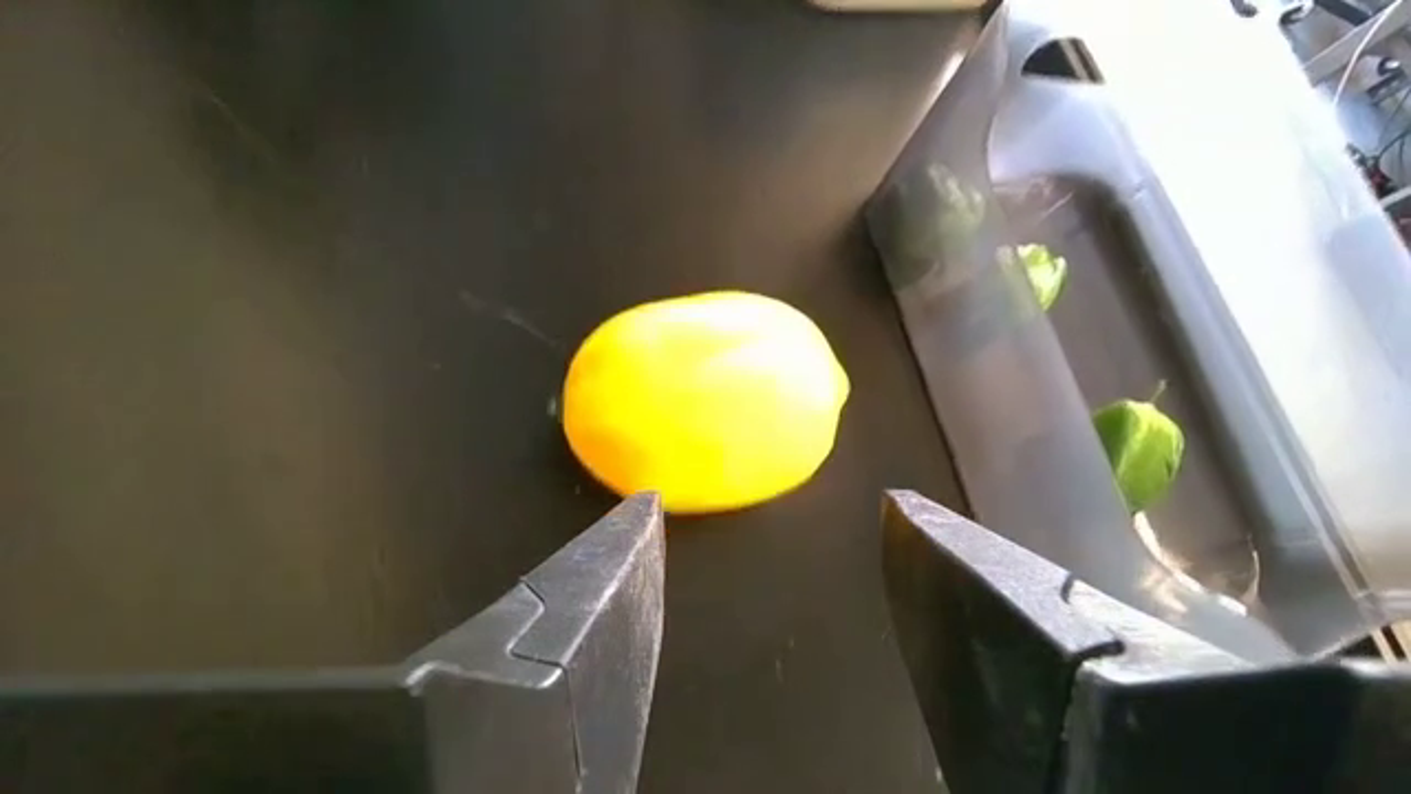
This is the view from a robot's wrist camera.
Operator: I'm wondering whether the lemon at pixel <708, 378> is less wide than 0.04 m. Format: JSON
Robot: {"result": false}
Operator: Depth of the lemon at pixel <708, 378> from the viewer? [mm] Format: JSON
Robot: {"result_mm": 159}
